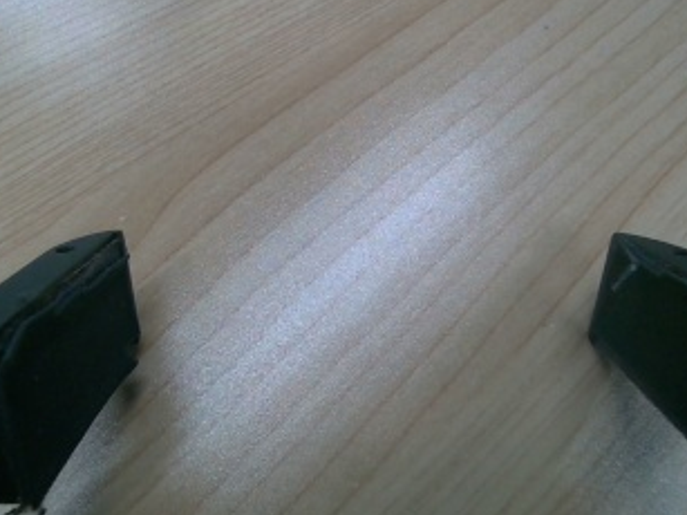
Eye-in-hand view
real distance point (x=99, y=323) to point (x=676, y=339) (inches)	3
nearer the camera, point (x=298, y=200) or point (x=86, y=312)	point (x=86, y=312)
depth to point (x=676, y=339) (inches)	3
line length point (x=146, y=173) to point (x=544, y=310) (inches)	4
point (x=119, y=171) vs point (x=99, y=323) closest	point (x=99, y=323)
